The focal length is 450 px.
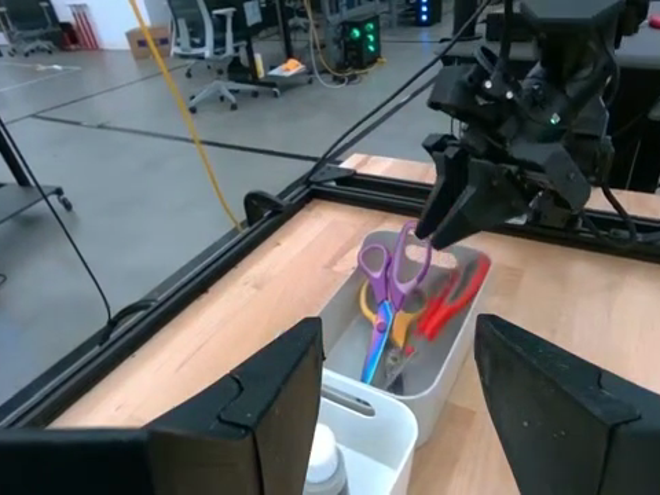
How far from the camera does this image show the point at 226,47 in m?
4.033

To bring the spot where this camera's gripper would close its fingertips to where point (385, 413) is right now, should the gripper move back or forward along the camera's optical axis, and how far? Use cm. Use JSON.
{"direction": "forward", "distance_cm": 20.3}

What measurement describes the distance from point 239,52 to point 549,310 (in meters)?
4.498

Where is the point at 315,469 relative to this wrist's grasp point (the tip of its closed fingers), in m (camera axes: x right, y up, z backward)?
(-0.024, -0.108, -0.147)

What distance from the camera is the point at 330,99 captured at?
405.1cm

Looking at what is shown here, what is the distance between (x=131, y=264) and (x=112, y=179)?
1.173 meters

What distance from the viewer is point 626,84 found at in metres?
0.727

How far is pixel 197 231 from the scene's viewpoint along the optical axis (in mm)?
2397

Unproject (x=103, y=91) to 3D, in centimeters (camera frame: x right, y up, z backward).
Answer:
(-251.9, 174.4, -510.5)

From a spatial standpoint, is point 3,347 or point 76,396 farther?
point 3,347

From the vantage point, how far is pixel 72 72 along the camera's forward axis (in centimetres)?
559.4

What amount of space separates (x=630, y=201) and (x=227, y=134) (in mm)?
3336

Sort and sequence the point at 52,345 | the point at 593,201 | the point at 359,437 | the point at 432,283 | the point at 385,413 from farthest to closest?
the point at 52,345 > the point at 593,201 > the point at 432,283 > the point at 359,437 > the point at 385,413

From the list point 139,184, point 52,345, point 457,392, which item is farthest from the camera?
point 139,184

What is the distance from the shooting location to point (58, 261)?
2.320 metres

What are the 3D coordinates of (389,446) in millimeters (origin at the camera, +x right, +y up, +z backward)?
(45, -148, -328)

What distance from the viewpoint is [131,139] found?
374.0cm

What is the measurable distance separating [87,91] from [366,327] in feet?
18.574

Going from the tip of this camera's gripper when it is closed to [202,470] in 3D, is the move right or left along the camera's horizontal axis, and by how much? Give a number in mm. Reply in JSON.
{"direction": "left", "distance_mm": 29}

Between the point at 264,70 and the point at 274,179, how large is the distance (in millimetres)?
2092

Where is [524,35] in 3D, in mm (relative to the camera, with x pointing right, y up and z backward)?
(144, 157, -321)

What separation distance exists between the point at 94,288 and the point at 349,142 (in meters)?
1.829

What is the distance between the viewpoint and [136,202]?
108.86 inches

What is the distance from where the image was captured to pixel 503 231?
1.911 ft

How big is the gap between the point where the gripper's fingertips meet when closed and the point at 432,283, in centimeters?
34.3

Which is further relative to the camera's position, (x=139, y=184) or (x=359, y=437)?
(x=139, y=184)

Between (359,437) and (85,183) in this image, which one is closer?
(359,437)
